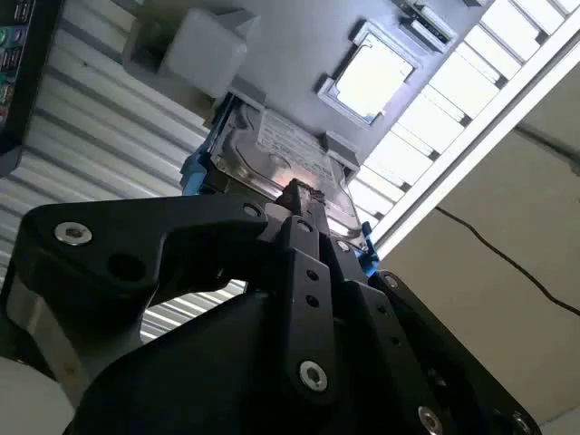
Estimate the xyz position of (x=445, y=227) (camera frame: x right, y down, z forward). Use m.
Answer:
(0.507, 0.037, 1.156)

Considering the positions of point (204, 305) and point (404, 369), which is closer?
point (404, 369)

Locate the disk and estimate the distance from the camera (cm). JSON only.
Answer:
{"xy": [290, 149], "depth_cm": 23.8}

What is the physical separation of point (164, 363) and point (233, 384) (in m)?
0.013

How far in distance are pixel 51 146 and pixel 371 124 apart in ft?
0.939

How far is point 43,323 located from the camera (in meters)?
0.069

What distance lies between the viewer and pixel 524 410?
0.275 ft

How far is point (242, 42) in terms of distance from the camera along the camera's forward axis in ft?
0.513

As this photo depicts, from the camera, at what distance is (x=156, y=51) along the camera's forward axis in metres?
0.266

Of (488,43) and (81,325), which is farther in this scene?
(488,43)

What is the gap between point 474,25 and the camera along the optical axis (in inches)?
10.44

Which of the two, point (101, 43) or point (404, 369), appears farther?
point (101, 43)

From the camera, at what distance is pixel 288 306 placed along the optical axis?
0.080m

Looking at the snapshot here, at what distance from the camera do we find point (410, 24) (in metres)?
0.254

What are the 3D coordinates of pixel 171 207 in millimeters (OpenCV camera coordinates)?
(-31, -2, 96)

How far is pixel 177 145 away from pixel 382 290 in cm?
26.3

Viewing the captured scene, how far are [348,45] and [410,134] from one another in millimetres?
97

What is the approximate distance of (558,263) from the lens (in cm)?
122.3
